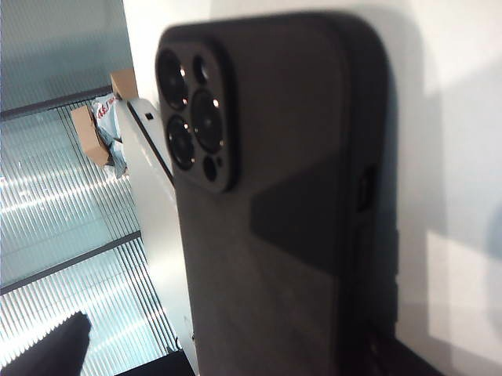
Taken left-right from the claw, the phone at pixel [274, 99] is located 0.013m right.
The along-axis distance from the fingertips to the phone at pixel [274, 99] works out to 0.011m.
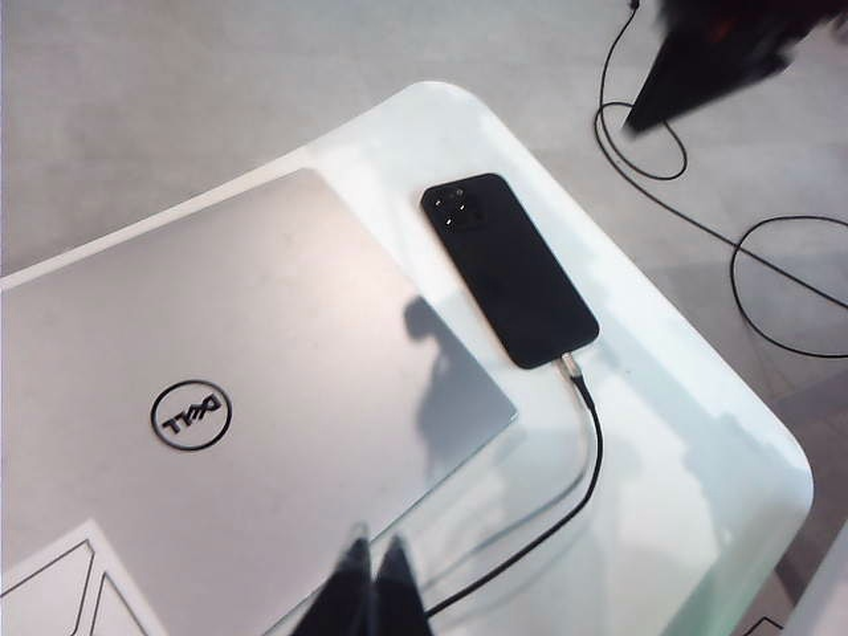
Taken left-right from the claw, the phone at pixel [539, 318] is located 0.083m right.
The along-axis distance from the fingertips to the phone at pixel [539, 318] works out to 0.321m.
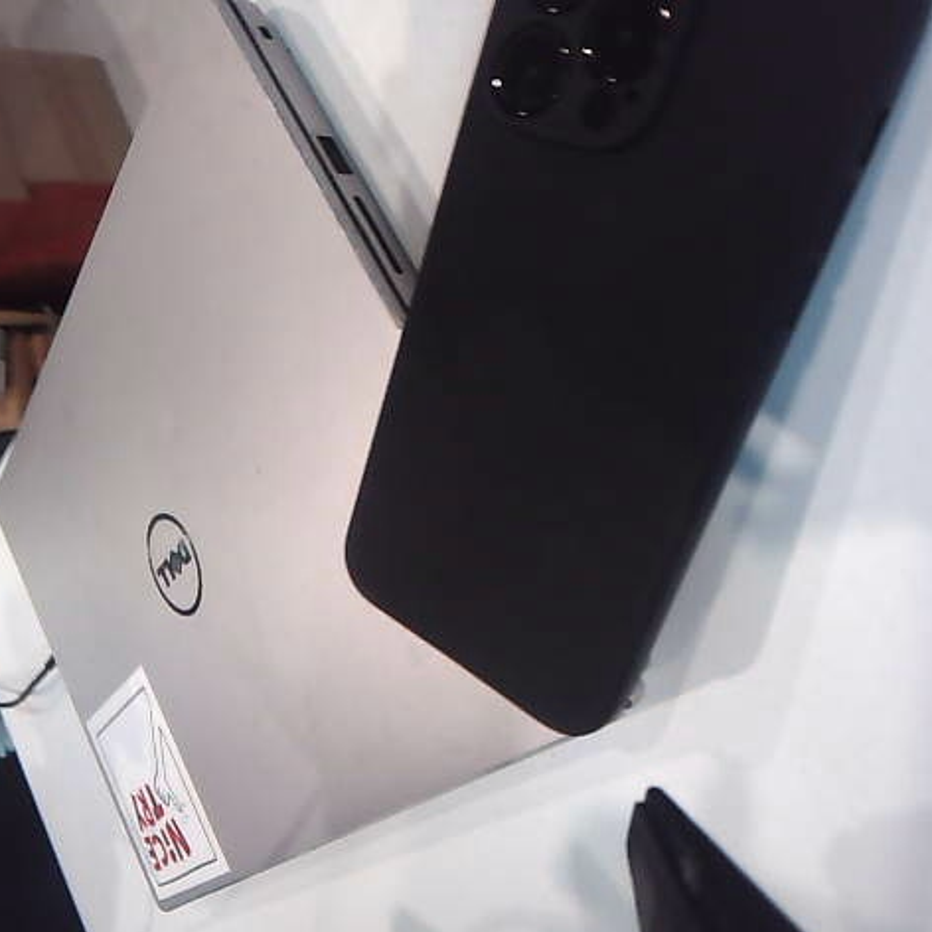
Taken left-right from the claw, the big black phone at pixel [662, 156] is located 0.058m right.
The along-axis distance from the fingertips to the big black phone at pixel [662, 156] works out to 0.115m.
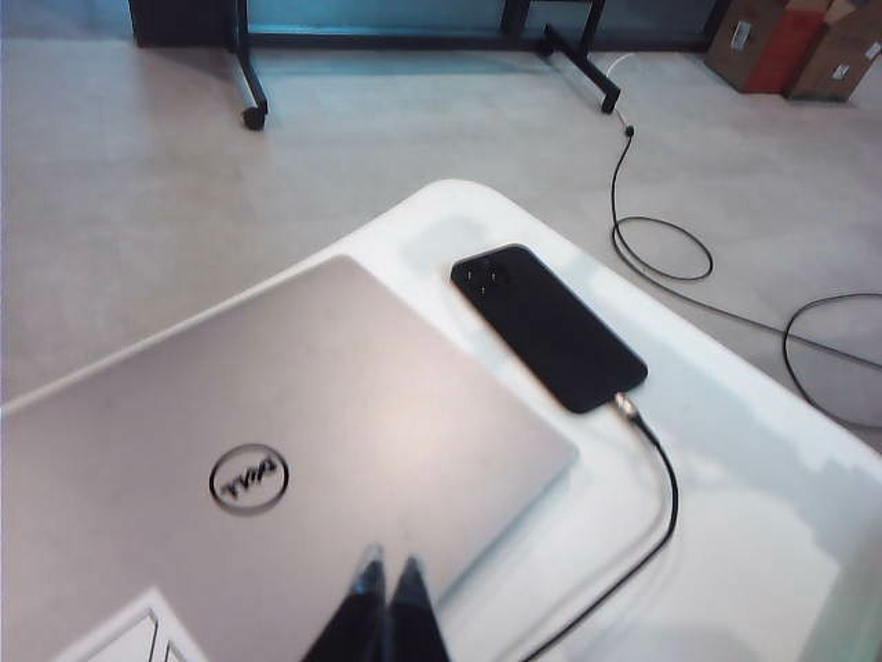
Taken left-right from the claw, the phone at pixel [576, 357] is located 0.097m right.
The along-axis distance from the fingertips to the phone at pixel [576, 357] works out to 0.328m.
